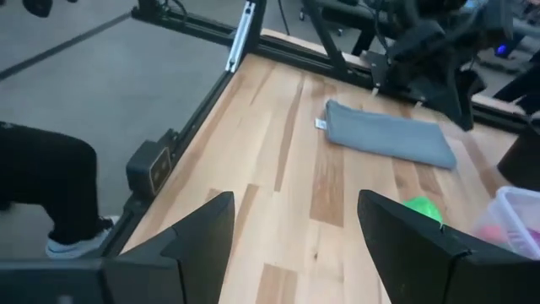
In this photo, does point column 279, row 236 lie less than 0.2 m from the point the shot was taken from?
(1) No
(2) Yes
1

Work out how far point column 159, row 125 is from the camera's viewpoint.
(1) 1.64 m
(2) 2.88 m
1

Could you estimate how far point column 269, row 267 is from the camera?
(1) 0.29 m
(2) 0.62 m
1

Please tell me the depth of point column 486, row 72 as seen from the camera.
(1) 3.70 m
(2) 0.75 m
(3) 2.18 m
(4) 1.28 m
1

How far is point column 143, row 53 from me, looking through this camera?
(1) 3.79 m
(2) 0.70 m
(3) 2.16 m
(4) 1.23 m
3

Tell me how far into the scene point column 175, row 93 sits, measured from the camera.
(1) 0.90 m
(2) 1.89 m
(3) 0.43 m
2

